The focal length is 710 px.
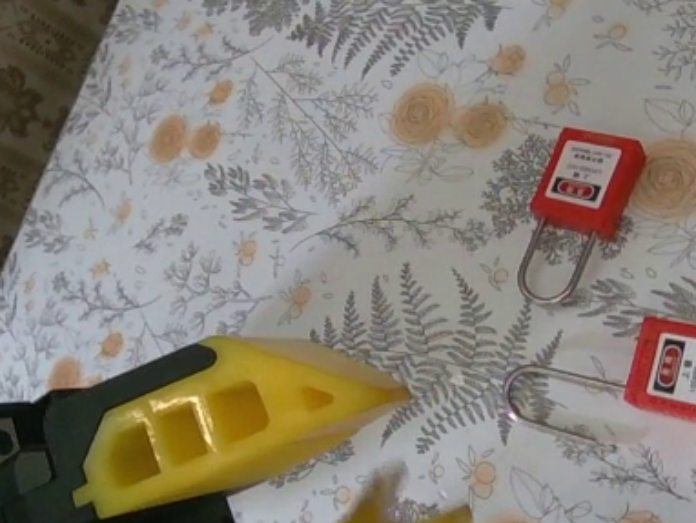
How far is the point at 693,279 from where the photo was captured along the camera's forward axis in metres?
0.324

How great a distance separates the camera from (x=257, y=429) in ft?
0.444

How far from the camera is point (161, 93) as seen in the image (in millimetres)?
572

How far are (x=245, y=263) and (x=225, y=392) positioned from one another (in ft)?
1.102

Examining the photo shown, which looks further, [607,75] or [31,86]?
[31,86]

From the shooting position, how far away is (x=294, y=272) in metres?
0.445

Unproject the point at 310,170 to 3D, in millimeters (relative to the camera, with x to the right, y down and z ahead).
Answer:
(-24, -58, 462)

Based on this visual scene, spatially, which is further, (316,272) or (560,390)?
(316,272)

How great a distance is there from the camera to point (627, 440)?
31.6 cm

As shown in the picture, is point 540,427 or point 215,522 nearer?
point 215,522

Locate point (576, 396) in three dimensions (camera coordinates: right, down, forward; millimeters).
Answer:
(107, 63, 334)

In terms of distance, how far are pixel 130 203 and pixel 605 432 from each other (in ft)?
1.267

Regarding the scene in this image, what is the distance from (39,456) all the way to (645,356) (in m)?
0.249

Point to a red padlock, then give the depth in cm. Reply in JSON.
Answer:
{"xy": [589, 184], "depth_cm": 34.2}

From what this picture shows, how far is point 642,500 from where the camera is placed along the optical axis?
0.306 metres

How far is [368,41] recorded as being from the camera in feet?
1.544

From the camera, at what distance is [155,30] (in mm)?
600

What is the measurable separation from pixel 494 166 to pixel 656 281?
0.351ft
